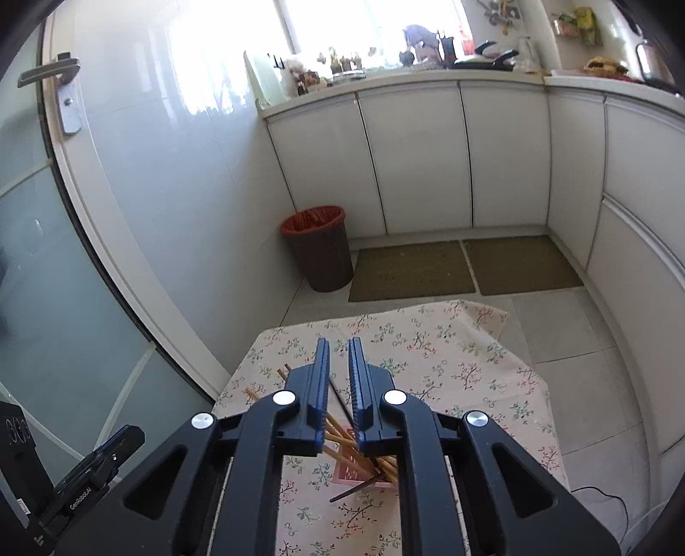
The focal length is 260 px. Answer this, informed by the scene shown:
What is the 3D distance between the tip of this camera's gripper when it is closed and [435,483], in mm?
92

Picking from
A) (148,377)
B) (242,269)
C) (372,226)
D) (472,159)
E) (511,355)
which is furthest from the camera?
(372,226)

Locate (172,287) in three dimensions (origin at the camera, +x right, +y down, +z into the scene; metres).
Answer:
(-0.396, 0.013, 0.540)

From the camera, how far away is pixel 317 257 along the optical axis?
1.01 metres

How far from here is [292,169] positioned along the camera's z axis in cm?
108.1

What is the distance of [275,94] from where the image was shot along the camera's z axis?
97.8cm

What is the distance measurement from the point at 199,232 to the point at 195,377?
0.39 meters

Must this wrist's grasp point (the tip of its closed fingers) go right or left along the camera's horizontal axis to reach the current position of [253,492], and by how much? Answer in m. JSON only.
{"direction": "left", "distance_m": 0.018}

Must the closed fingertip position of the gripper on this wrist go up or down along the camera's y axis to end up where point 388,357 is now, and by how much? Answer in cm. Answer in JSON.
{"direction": "down", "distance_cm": 10.2}

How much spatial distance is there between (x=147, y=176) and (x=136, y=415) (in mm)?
502

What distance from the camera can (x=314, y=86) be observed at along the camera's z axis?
4.018 feet

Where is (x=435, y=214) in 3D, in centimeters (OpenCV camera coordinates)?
(43.2, -29.9, 108.8)

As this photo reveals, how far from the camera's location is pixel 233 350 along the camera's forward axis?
0.74 meters

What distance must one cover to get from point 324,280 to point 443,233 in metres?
0.59

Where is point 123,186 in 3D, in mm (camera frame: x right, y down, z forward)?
(-457, -205, 393)

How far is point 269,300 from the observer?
3.159 ft

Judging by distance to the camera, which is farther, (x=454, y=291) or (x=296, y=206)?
(x=296, y=206)

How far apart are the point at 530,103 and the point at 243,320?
4.490 ft

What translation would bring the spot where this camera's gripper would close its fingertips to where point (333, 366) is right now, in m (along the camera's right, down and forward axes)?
(-0.009, 0.123, 0.355)

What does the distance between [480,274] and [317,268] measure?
661 millimetres

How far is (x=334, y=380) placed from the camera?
0.46 m

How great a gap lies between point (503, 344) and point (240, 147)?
1.09 metres

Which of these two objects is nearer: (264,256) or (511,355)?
(511,355)

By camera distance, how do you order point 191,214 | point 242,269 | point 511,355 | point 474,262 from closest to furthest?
point 511,355
point 191,214
point 242,269
point 474,262

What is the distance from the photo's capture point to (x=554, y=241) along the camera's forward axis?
3.090ft

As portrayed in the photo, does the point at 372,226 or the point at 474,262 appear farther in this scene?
the point at 372,226

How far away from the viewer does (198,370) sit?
459mm
